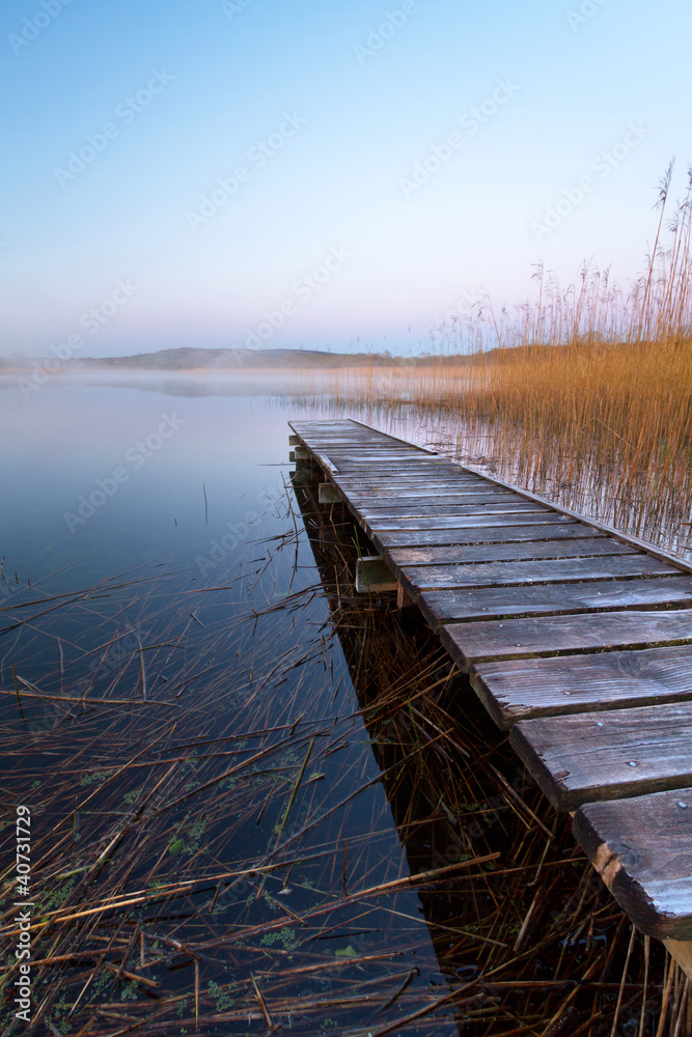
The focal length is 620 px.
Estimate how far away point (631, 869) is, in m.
1.04
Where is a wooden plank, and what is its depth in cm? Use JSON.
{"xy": [532, 571], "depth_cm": 217.1}
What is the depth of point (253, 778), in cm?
186.8
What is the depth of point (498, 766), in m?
1.91
